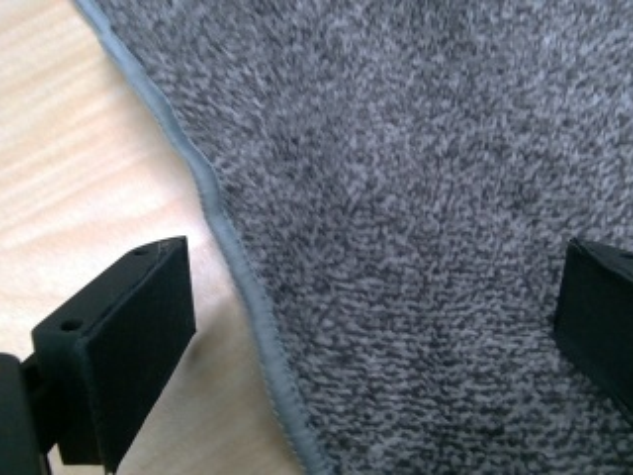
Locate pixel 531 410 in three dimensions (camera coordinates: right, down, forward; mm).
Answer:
(42, 34, 82)

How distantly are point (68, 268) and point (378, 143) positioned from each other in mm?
89

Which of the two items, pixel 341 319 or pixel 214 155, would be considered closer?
pixel 341 319

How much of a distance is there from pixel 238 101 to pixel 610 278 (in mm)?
98

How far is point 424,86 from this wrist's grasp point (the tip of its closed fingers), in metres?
0.051

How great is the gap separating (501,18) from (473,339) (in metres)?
0.101

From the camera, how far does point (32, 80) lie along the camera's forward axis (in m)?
0.147

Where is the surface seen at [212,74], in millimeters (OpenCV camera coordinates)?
(-30, -48, 127)

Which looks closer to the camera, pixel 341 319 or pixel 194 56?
pixel 341 319

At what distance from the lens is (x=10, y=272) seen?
12.0 cm

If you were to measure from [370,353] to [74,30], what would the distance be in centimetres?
15.2

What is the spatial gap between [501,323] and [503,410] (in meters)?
0.018

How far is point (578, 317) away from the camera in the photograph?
0.082 meters

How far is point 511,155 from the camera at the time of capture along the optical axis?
4.15 inches

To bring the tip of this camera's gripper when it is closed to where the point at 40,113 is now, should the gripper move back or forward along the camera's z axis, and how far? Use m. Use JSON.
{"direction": "forward", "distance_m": 0.028}

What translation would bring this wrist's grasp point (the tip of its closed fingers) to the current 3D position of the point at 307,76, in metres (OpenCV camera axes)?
(-0.017, -0.053, 0.009)

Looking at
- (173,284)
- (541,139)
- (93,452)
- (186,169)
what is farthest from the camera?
(186,169)

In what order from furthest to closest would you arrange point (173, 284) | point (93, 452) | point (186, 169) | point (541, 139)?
point (186, 169) → point (541, 139) → point (173, 284) → point (93, 452)

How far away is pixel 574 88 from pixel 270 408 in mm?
116

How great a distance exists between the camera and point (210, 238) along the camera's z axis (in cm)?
10.8

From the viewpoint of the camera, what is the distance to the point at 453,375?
0.086 metres

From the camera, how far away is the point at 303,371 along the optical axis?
0.087 m

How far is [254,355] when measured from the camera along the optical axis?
0.331ft

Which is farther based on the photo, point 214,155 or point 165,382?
point 214,155

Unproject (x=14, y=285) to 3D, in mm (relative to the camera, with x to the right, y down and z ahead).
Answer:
(-81, 13, 118)

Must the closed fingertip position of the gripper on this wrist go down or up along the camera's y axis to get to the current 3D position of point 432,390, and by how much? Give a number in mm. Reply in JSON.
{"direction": "down", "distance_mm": 23}

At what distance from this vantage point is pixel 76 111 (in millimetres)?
140
